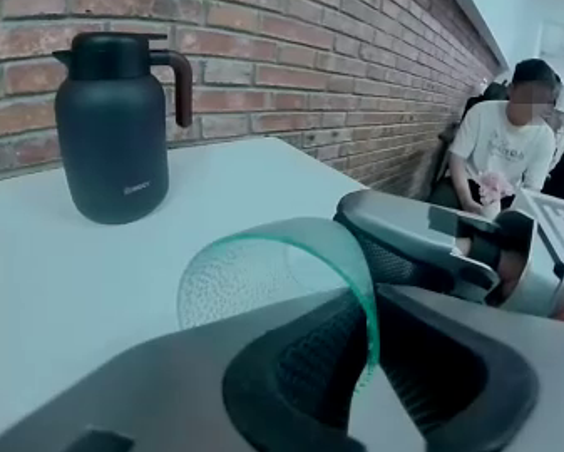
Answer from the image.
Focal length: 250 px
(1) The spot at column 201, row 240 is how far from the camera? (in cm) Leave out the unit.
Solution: 32.0
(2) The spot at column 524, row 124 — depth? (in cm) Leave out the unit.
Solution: 67.1
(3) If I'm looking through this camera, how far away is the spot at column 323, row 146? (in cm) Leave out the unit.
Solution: 77.2
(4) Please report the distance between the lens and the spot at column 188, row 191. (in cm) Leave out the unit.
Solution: 40.2
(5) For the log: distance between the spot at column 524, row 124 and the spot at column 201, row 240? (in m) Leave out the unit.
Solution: 1.221
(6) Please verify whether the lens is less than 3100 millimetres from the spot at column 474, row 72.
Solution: Yes.
